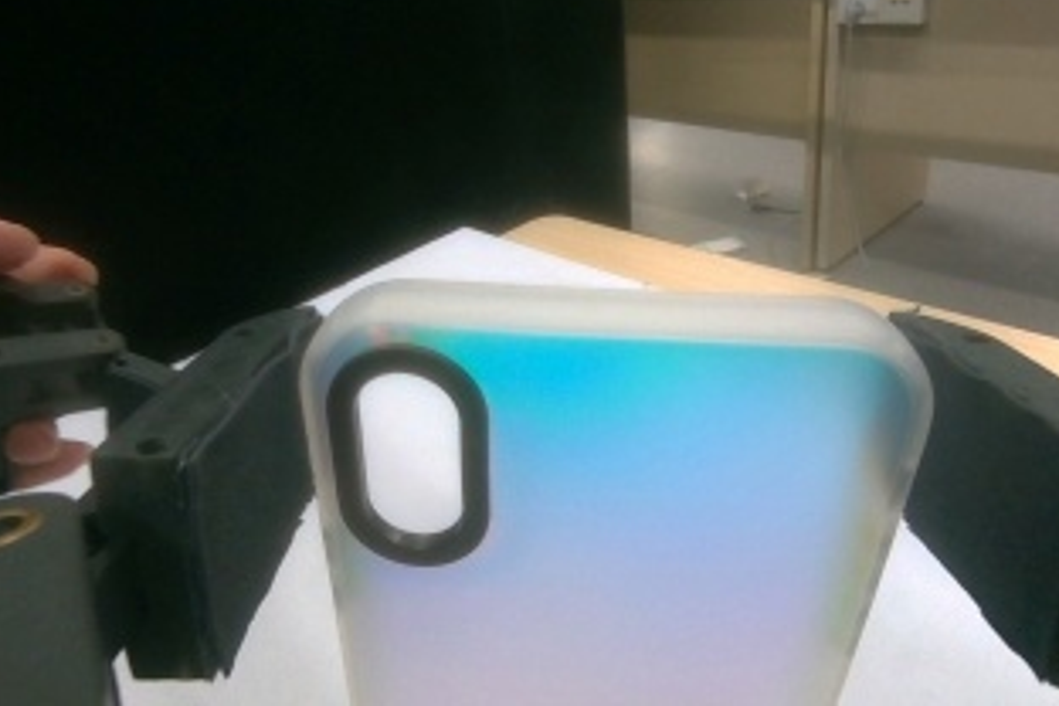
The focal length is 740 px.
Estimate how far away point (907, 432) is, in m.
0.077
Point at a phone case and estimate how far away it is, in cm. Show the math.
Position in the image: (643, 561)
Edges: (320, 493), (904, 493)
Size in the image = 904 - 320 = 584 px
True size: about 6.4 cm
Distance = focal length * true size / size in the image = 740 * 6.4 / 584 = 8.1 cm
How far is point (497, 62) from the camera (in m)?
1.510
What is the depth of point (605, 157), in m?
1.479
